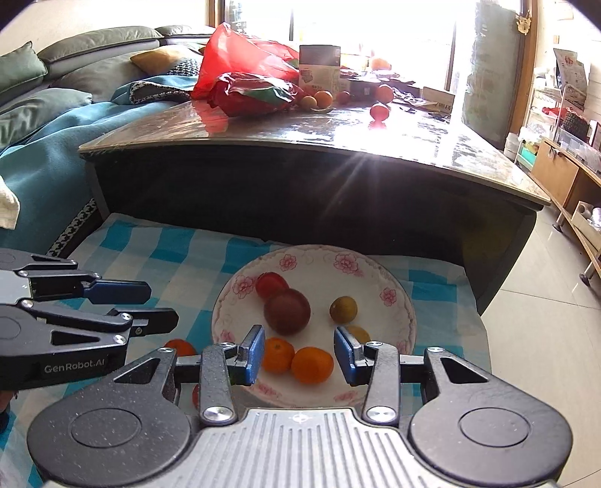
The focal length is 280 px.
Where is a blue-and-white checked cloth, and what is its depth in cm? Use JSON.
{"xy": [186, 266], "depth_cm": 32.6}
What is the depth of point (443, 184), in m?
0.238
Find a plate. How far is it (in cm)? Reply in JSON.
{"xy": [324, 273], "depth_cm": 29.8}
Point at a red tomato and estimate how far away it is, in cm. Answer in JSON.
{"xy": [270, 283], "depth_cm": 26.5}
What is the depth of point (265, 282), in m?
0.268
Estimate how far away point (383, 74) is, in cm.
78.2
